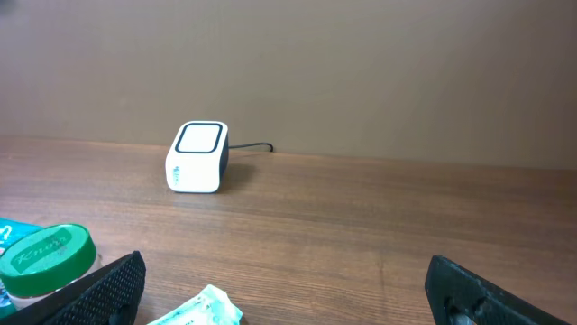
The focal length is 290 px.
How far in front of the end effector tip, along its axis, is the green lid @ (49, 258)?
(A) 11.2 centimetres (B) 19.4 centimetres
(A)
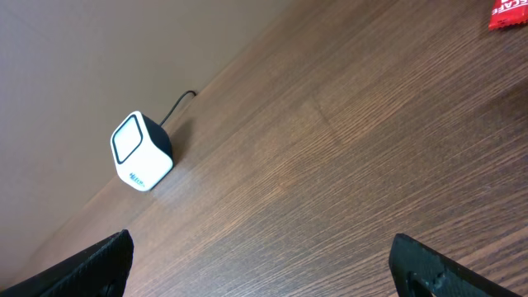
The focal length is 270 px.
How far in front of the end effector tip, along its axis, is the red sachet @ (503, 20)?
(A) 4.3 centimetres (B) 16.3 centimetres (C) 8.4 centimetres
(B)
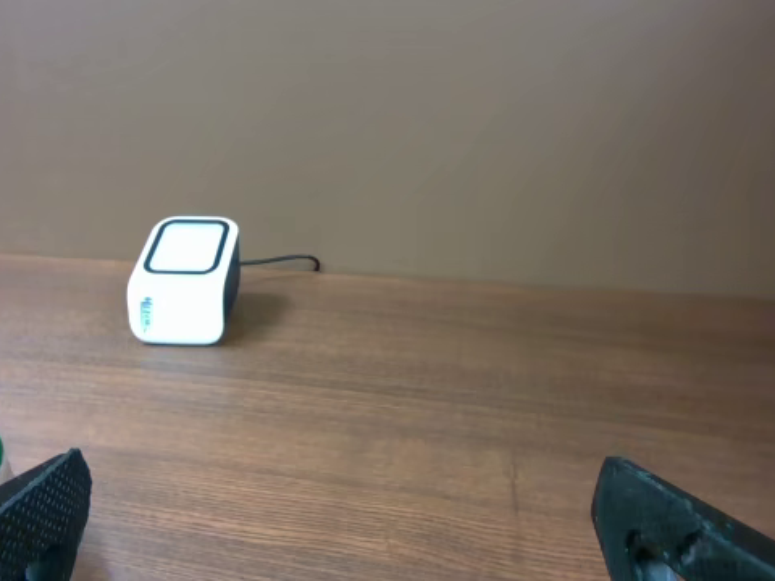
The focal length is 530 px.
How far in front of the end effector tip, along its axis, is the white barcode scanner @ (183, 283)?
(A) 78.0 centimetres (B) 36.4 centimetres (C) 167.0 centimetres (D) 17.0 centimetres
(B)
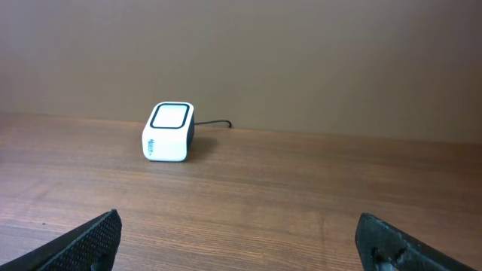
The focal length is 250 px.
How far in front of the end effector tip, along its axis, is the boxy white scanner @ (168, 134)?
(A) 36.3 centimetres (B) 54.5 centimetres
(A)
